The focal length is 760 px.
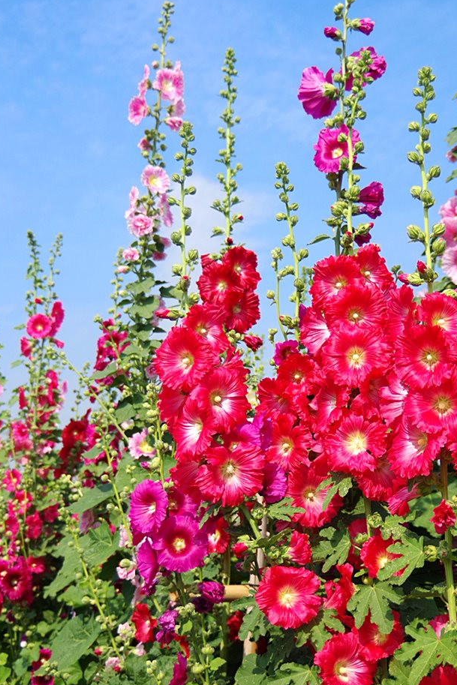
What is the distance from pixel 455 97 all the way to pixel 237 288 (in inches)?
81.4

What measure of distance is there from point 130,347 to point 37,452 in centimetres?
154

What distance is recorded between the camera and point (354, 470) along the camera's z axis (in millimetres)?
1801

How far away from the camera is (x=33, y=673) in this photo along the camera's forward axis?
11.1 ft

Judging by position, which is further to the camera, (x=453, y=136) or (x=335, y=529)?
(x=453, y=136)

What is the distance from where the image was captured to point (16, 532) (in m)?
4.03

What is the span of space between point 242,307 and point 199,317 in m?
0.18

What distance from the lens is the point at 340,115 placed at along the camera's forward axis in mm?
2322

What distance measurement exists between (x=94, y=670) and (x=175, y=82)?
260cm

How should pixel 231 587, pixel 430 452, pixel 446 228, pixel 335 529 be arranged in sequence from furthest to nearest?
pixel 446 228, pixel 231 587, pixel 335 529, pixel 430 452

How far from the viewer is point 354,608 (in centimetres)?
179

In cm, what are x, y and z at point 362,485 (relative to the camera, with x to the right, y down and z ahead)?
(33, 35, 183)

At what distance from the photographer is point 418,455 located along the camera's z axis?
1.67m

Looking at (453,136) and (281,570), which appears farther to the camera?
(453,136)

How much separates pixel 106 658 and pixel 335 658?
1.28m

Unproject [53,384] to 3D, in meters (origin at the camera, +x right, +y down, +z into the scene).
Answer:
(-1.10, 0.27, 4.84)

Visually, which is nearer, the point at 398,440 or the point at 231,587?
the point at 398,440

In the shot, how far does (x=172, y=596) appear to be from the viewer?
7.84 feet

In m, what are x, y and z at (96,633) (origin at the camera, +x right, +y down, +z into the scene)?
(-0.51, 1.12, 2.93)

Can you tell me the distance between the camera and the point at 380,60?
7.89 ft

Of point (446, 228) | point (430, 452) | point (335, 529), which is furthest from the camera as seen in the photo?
point (446, 228)

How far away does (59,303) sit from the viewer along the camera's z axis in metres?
4.90

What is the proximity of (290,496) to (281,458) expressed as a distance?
0.34ft
